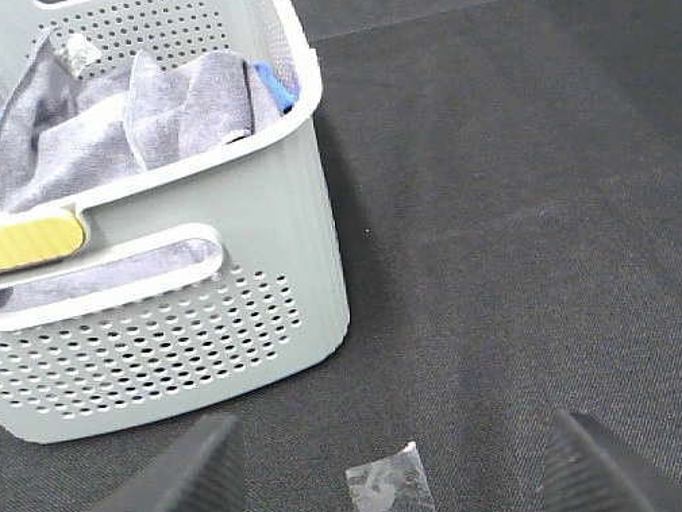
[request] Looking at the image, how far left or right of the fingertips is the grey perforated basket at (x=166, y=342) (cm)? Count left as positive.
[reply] +12.2
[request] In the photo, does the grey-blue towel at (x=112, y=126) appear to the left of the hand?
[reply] yes
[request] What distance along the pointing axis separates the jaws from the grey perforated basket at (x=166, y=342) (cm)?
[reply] 23.7
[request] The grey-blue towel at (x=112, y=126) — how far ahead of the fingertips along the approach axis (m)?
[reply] 0.387
